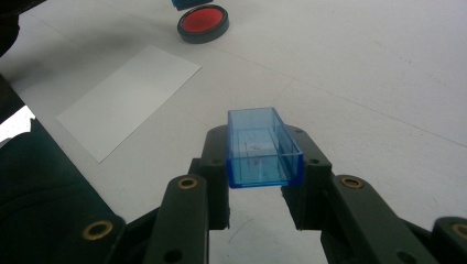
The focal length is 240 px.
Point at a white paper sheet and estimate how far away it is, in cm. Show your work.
Location: (102, 118)
Edges: (78, 140), (170, 54)
Span in pixels = √((170 - 78)² + (140 - 54)²) = 126 px
Real span ≈ 14.5 cm
Depth = focal length · real span / span in pixels = 240 · 14.5 / 126 = 27.6 cm
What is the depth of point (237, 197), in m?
0.184
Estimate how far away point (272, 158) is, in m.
0.077
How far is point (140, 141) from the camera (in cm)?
23.3
